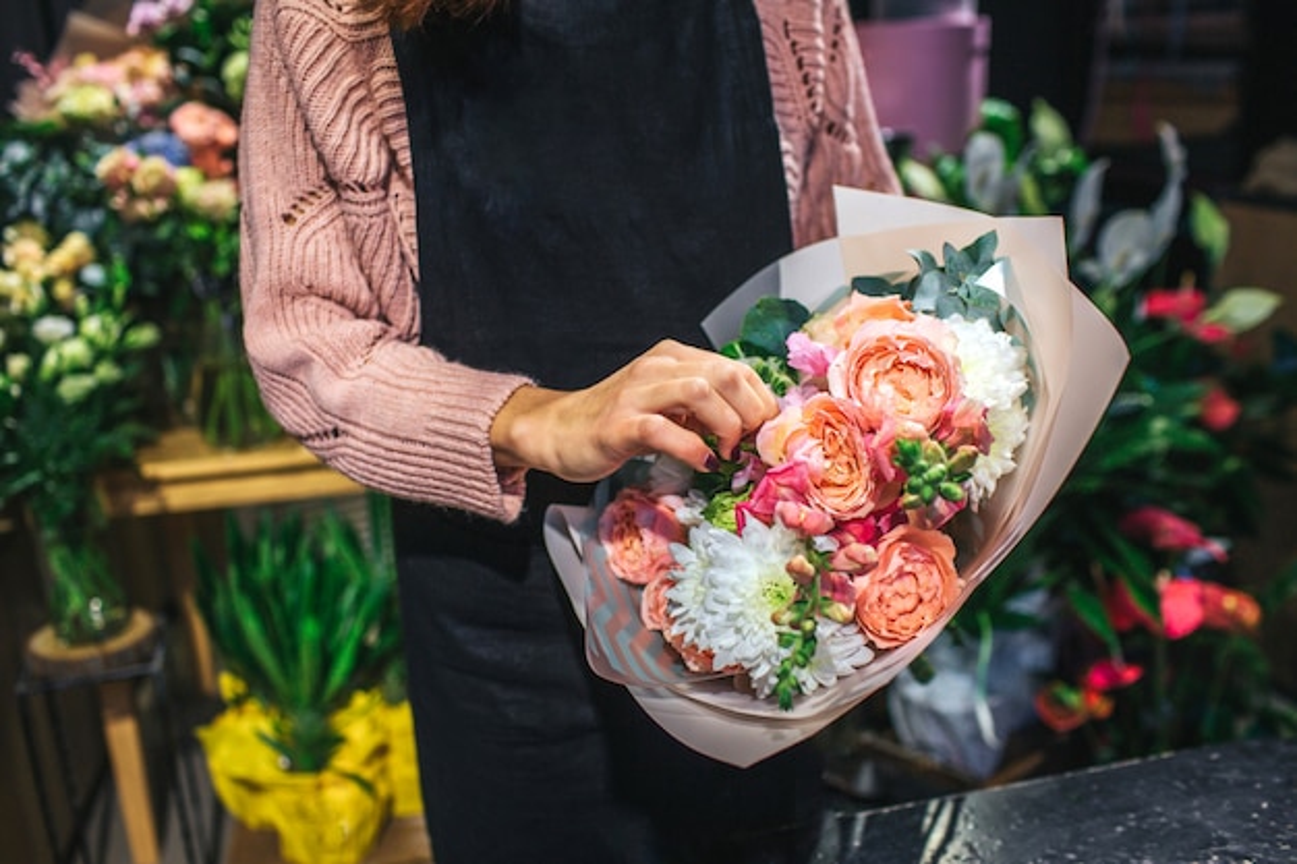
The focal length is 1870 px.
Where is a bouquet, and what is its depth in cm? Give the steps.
Location: (869, 475)
Opposite edges: (645, 707), (1059, 226)
Size in the image = sqrt((1059 - 645)^2 + (707 - 226)^2) = 635 px
True size ≈ 38.0 cm
Distance = focal length * true size / size in the image = 1870 * 38.0 / 635 = 111.9 cm
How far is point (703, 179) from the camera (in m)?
1.39
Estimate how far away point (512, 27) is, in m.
1.34
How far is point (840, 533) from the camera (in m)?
1.11
